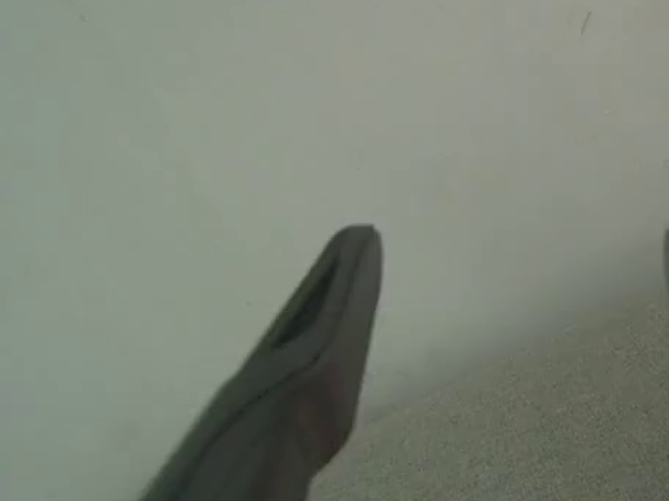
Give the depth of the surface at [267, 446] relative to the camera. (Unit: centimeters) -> 7.5cm
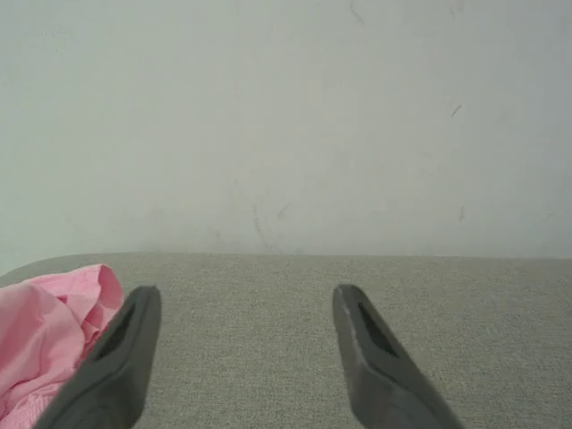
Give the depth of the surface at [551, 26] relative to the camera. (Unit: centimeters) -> 45.5cm
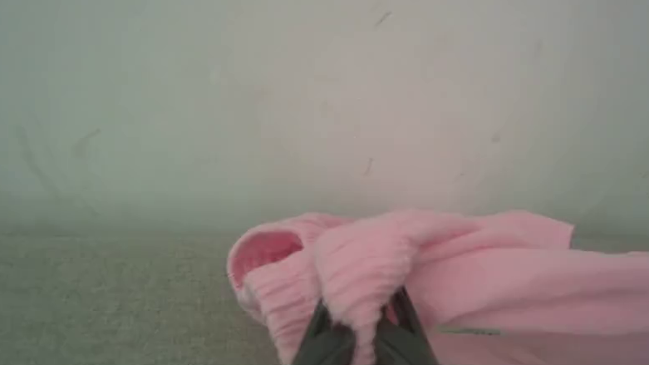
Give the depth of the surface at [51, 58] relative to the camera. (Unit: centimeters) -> 28.2cm
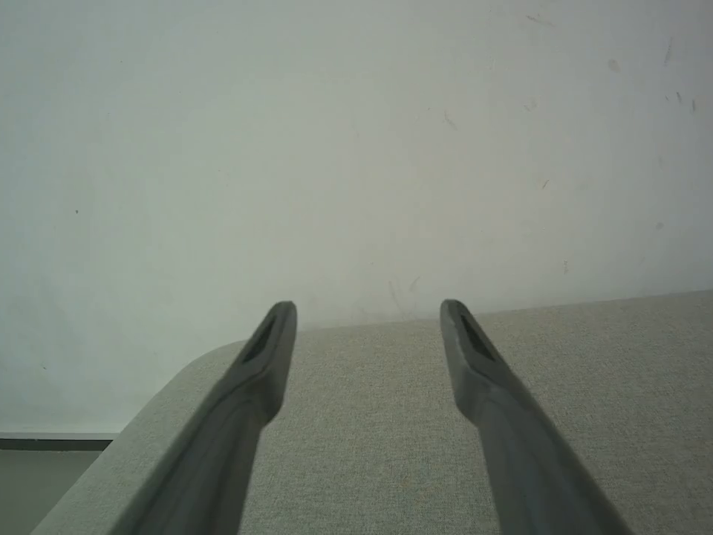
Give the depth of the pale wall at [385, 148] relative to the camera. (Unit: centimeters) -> 48.7cm
